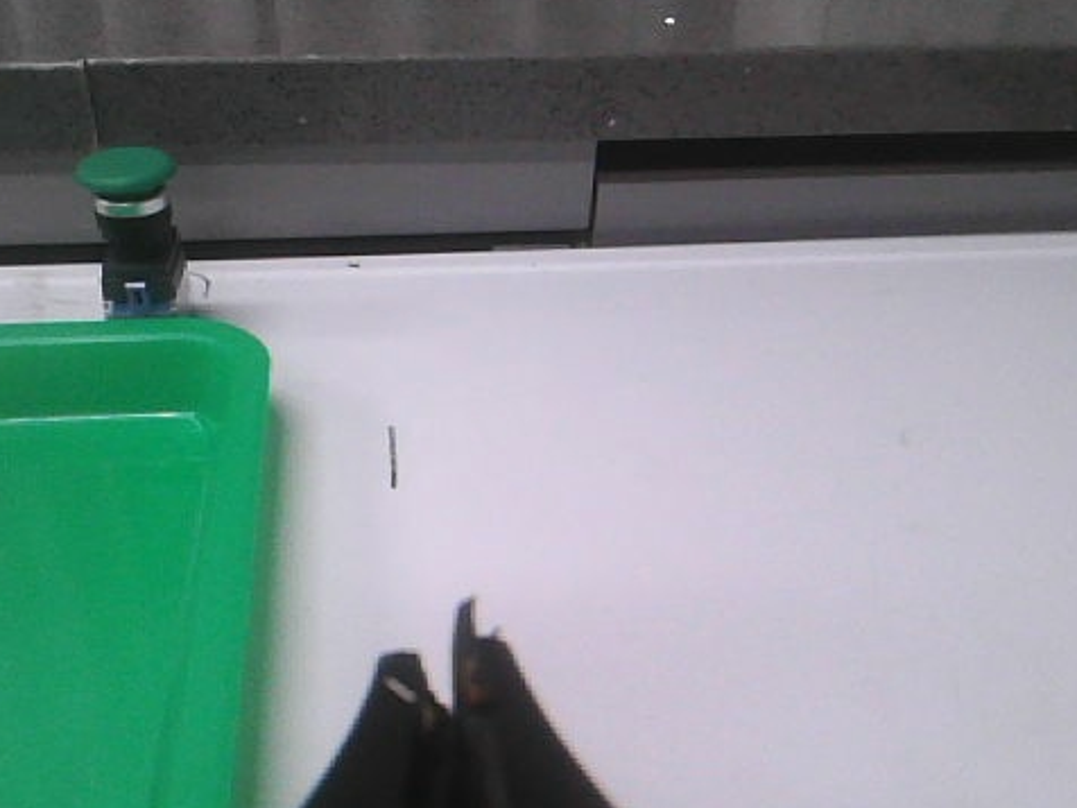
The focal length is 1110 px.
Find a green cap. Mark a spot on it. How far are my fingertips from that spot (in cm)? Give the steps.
Where the fingertips would meet: pixel (456, 734), depth ≈ 11.7 cm
Green cap: pixel (125, 170), depth ≈ 43.0 cm
Forward = object depth - fingertip depth = 43.0 - 11.7 = 31.3 cm
Right of the fingertips ≈ -11.9 cm
Down from the fingertips ≈ -13.1 cm
Straight-line distance = √(forward² + right² + down²) = √(31.3² + (-11.9)² + (-13.1)²) = 36.0 cm
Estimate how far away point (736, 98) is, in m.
0.499
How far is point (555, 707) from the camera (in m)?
0.301
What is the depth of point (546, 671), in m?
0.311
